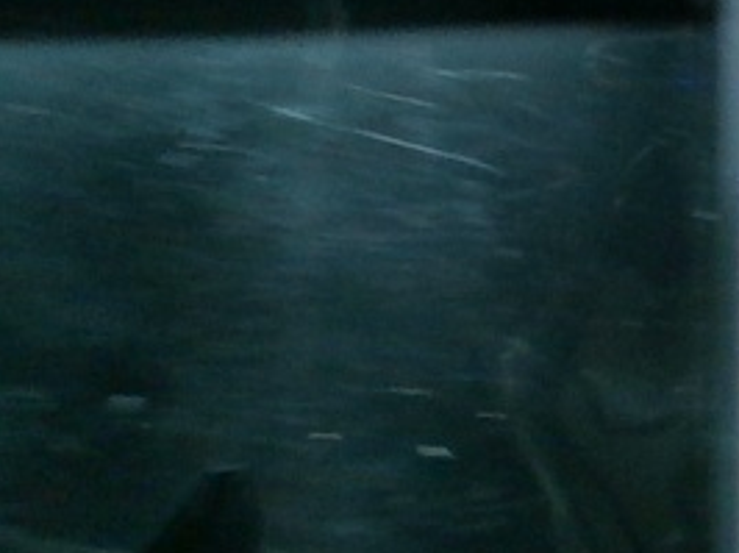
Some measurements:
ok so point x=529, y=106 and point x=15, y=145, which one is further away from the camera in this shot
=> Point x=15, y=145 is the more distant one.
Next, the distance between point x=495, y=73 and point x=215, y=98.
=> Estimated: 2.6 in.
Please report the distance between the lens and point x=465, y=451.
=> Close to 10.0 in.
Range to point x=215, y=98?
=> Roughly 10.2 in from the viewpoint.
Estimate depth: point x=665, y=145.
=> 9.0 in.
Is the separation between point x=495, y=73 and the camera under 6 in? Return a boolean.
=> false
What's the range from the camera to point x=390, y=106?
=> Somewhere near 9.7 in.
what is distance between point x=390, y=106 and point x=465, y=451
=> About 3.2 in, straight-line.
